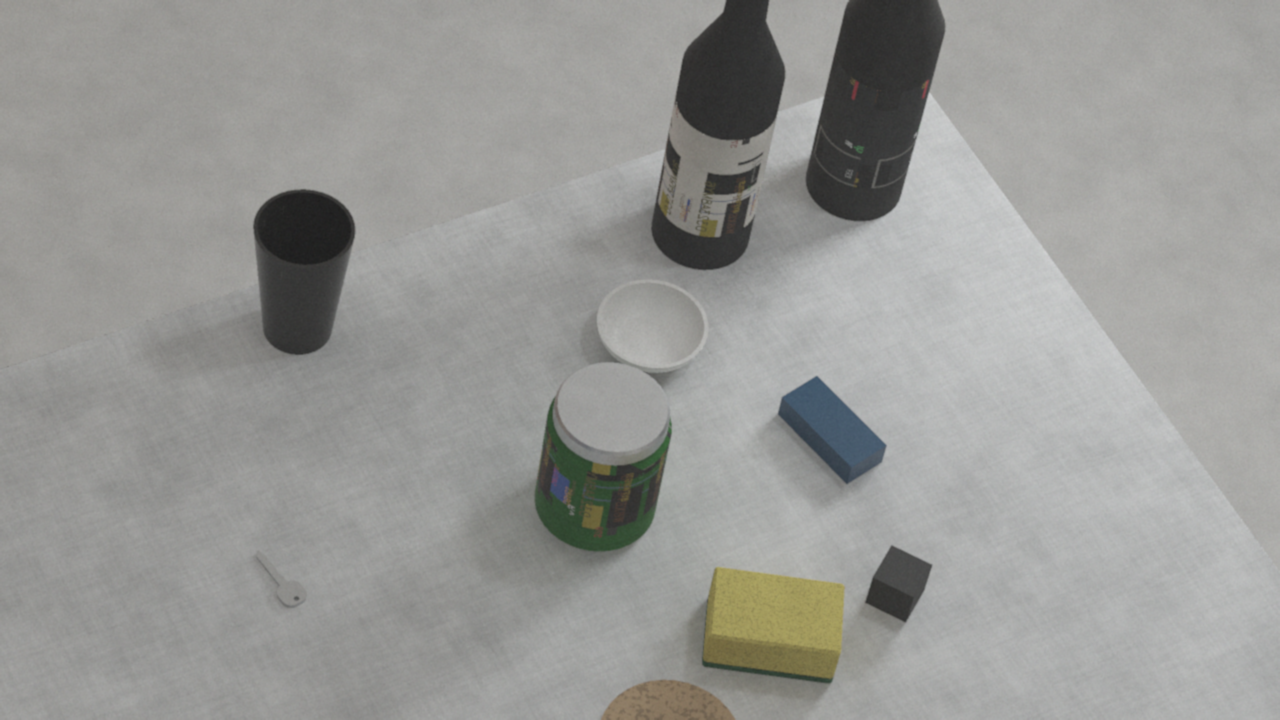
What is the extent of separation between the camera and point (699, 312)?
2.709m

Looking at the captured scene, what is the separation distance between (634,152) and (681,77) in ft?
3.471

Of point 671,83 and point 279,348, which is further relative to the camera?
point 671,83

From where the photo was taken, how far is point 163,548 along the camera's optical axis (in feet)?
8.376

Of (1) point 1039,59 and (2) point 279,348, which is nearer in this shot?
(2) point 279,348

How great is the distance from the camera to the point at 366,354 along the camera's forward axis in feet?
8.785

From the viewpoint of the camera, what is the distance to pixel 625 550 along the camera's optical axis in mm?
2598

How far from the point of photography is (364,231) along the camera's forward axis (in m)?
3.592

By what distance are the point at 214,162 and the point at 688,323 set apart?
3.376ft

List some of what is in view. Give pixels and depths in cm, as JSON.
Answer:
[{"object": "cup", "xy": [301, 267], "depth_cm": 257.3}, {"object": "key", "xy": [285, 586], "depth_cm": 254.1}]

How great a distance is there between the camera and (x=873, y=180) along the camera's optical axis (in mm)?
2774

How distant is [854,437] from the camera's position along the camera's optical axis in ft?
8.717

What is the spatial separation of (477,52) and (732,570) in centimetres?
131.2

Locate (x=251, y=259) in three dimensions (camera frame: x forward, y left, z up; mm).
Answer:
(3554, 378, 98)

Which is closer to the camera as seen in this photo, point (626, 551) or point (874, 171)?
point (626, 551)

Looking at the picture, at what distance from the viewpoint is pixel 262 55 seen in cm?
371.8

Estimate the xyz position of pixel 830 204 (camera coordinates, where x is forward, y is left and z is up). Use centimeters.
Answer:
(280.6, -14.7, 12.0)

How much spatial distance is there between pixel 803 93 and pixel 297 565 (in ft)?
4.429
